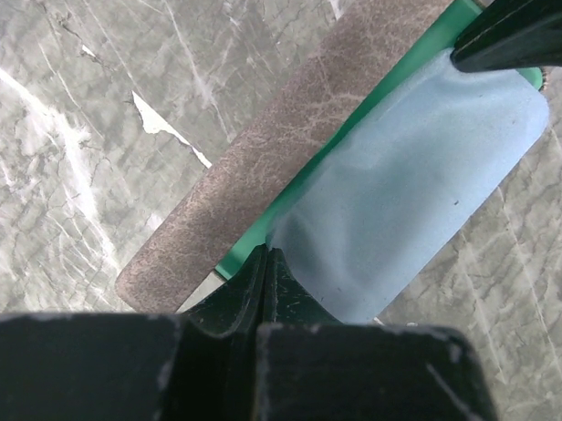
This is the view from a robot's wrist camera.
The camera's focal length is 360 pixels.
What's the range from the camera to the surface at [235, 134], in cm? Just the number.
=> 16.7
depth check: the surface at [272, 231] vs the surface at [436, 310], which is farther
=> surface at [436, 310]
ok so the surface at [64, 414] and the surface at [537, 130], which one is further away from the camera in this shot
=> surface at [537, 130]
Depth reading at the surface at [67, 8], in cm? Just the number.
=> 15.9
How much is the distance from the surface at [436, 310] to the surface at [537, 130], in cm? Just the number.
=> 9.4
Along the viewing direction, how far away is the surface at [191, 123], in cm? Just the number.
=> 16.6
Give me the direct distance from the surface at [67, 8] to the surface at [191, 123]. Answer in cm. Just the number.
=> 7.4
